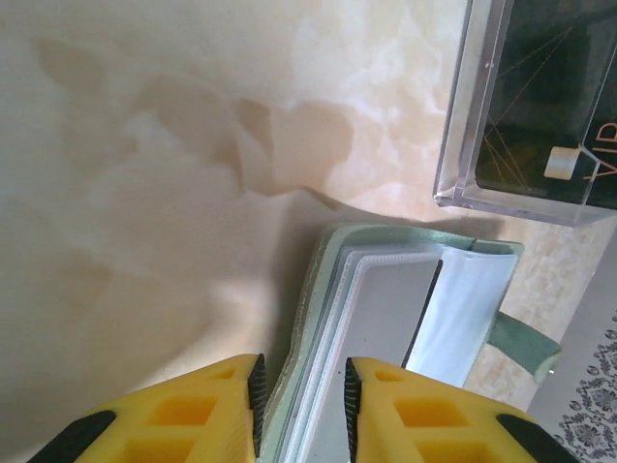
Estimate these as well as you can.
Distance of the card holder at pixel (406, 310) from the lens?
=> Its depth is about 14.0 cm.
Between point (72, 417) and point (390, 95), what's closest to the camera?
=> Point (72, 417) is closer.
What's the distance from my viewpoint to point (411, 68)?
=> It's about 11.6 cm away.
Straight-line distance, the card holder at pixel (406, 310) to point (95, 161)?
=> Around 11.2 cm, point to point.
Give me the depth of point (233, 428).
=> Estimated at 6.2 cm.
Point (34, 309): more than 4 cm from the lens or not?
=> Yes.
